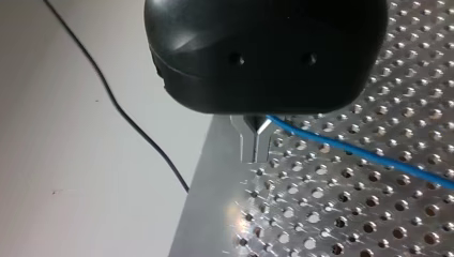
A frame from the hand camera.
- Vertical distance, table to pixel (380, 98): 0 centimeters
